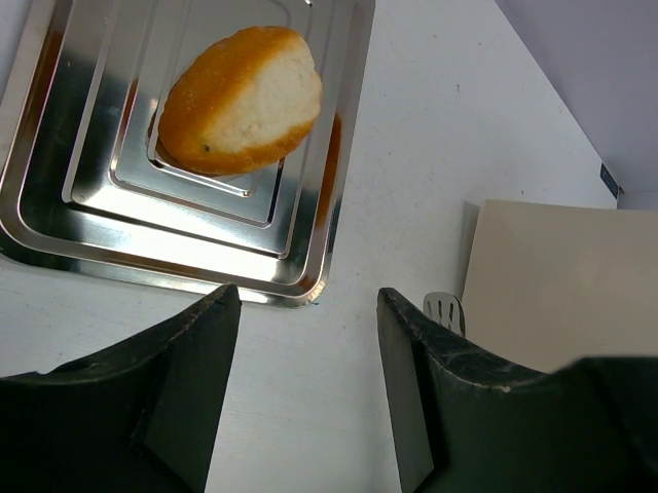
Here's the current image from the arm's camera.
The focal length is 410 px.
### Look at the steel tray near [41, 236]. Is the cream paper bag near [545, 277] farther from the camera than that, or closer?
Farther.

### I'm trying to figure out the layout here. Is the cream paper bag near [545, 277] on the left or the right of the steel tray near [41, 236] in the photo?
Right.

